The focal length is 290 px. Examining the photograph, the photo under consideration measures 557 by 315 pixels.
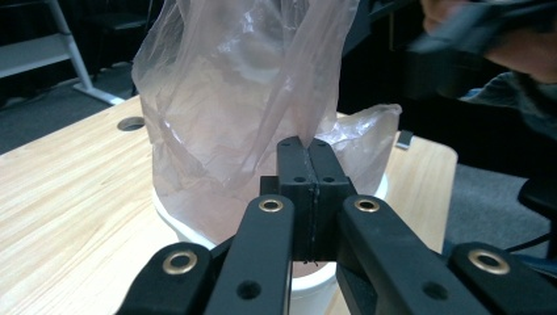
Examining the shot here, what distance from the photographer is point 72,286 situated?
0.28 m

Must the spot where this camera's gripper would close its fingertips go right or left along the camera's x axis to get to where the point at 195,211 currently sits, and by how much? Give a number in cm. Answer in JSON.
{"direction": "left", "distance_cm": 5.7}

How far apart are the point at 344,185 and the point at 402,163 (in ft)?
1.34

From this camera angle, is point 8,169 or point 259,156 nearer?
point 259,156

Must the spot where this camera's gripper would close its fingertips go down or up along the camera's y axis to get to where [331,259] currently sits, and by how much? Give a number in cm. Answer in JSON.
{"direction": "down", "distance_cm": 2.4}

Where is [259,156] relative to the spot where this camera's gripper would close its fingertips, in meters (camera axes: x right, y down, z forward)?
(-0.019, -0.008, 0.027)

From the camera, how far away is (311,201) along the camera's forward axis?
3.33 inches

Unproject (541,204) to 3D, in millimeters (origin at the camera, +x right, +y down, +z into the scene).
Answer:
(373, 65, 401)

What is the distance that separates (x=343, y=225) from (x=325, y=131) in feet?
0.27

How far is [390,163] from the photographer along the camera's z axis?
450mm

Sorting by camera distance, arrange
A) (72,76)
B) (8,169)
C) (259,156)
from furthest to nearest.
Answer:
(72,76)
(8,169)
(259,156)

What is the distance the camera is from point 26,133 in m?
1.51

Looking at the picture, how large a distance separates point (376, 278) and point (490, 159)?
1347 millimetres

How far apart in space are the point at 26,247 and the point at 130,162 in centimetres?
15.8

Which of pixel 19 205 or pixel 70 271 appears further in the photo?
pixel 19 205

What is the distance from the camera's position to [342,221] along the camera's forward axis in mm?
78

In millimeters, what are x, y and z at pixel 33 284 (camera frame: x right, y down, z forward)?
(-242, 125, 279)

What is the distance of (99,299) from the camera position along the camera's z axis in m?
0.27

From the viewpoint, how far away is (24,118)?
63.64 inches

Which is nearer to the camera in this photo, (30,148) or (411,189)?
(411,189)

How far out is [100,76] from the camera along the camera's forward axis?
2060mm

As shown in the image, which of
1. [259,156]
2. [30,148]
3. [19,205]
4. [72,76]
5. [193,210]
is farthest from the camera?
[72,76]

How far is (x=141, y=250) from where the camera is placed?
0.31 m

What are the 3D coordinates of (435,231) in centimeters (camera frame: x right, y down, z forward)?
(19.3, 9.1, 34.9)

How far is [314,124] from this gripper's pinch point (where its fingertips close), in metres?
0.03

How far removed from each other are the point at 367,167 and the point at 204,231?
98mm
